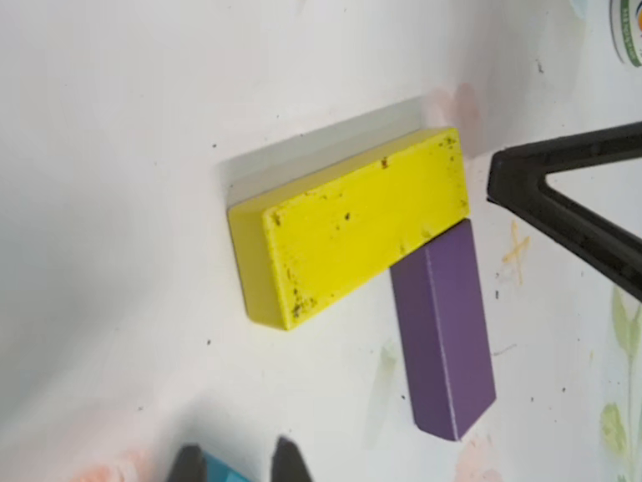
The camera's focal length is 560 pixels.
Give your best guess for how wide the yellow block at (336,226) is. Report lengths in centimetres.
Roughly 3.1 cm.
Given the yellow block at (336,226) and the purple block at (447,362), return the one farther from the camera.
The purple block, I'd say.
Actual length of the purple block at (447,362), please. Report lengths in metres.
close to 0.061 m
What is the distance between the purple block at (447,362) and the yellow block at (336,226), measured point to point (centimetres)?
About 6.6 cm apart.
